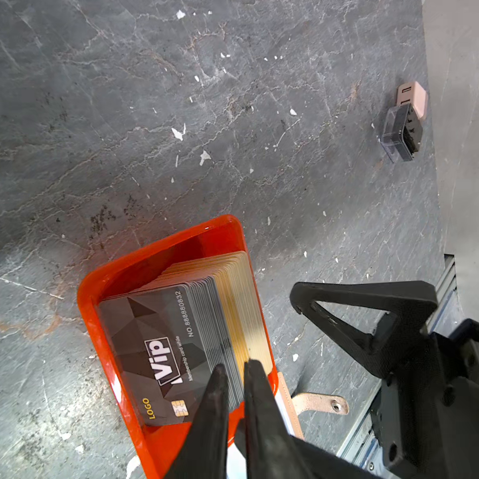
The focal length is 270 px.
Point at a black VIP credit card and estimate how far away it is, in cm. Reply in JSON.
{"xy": [149, 321], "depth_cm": 15.3}
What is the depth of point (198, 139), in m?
0.195
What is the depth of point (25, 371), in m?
0.137
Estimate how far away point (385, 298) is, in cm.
14.8
